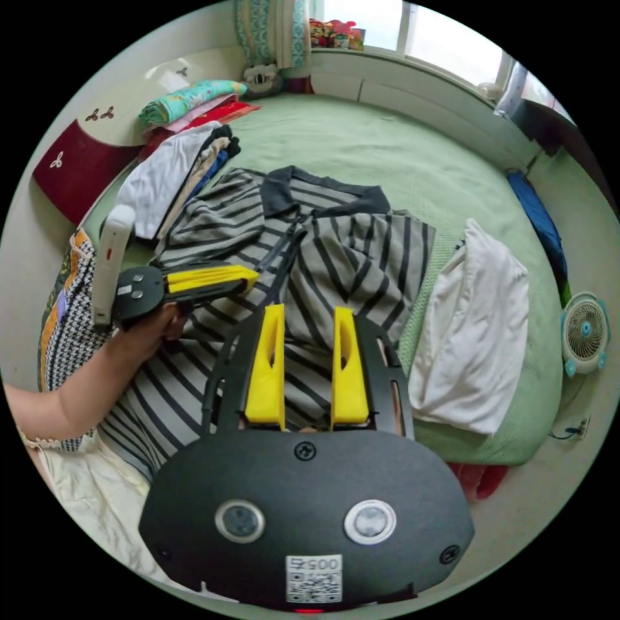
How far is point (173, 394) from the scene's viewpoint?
0.228m

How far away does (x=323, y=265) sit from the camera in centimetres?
25.2

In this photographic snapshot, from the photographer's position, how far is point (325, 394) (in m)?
0.227

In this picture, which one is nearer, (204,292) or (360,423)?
(360,423)

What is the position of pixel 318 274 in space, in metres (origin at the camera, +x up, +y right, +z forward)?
(0.055, 0.010, 0.252)

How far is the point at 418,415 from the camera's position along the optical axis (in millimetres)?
210

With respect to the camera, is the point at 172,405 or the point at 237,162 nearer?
the point at 172,405

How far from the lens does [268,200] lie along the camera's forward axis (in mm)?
323

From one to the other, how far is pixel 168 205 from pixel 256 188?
0.208 metres

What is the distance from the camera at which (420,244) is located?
261 millimetres

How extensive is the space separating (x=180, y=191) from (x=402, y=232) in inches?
19.17

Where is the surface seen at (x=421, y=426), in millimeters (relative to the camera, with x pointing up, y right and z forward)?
(-177, 172, 220)

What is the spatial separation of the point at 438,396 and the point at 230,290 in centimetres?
29.2

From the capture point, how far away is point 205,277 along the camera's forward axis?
0.184 meters

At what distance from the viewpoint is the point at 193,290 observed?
6.66 inches

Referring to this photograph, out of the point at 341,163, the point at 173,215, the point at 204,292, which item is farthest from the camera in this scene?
the point at 341,163

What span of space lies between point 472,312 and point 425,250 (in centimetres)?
12.7

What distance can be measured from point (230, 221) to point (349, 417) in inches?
14.96

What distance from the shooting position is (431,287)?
0.263 metres

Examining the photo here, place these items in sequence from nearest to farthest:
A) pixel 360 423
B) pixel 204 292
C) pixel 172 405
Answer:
pixel 360 423
pixel 204 292
pixel 172 405

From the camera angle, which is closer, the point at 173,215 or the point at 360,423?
the point at 360,423

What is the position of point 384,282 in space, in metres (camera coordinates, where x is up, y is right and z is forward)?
(0.043, 0.100, 0.235)

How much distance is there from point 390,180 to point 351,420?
1.626ft
